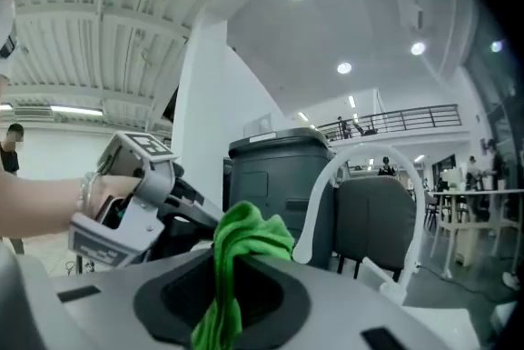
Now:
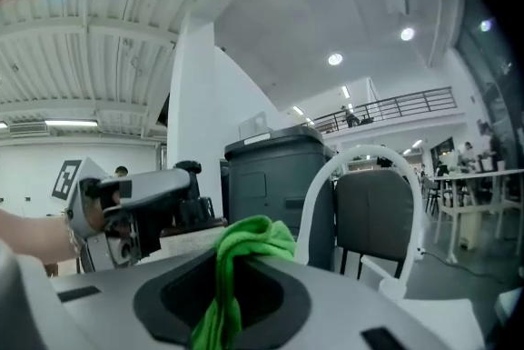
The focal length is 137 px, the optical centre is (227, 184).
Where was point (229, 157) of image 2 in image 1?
[233, 155]
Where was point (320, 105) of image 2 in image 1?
[325, 112]
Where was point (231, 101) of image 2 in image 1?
[237, 101]
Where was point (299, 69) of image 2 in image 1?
[307, 75]
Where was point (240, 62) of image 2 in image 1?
[249, 63]
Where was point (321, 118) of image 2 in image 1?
[325, 126]
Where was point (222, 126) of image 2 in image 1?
[227, 126]
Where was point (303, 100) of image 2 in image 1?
[309, 106]
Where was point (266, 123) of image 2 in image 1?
[271, 125]
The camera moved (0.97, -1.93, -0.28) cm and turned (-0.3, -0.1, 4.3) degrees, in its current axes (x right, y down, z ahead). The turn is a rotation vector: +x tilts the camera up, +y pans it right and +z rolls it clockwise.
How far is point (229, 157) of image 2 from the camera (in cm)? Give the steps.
In image 1: (233, 155)
Lens distortion: small
Corrected for the turn = (233, 155) rotated by (0.3, 0.1, -4.3) degrees = (231, 154)
Disparity in y = 154 - 157 = -3 px, too small to triangulate
Estimated depth ~ 77.8 cm
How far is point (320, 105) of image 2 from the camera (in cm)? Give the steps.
In image 1: (325, 112)
Lens distortion: too large to triangulate
Estimated depth ~ 457.9 cm
